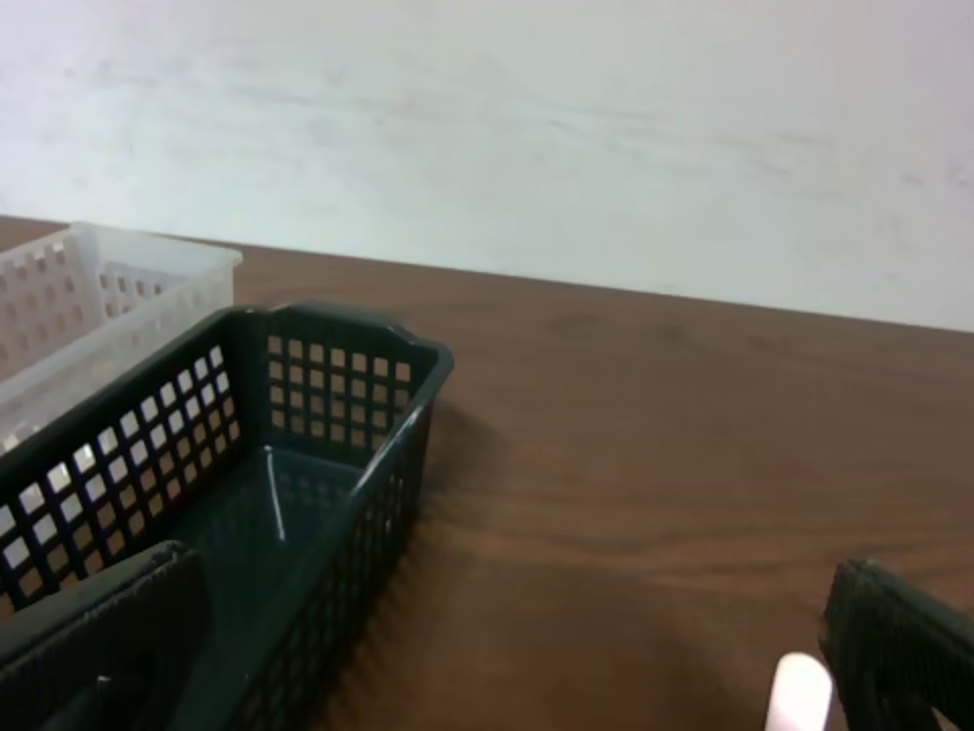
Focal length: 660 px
<question>how much further forward from the jaw tips to the white basket at (13,323)
Give it in cm. Format: JSON</question>
<answer>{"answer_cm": 27}</answer>
<question>What is the distance that the fingertips are from the black basket at (276,468)? Give it in cm. Format: JSON</question>
<answer>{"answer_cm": 30}</answer>
<question>The white basket at (13,323) — left of the gripper or not? Format: JSON</question>
<answer>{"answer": true}</answer>
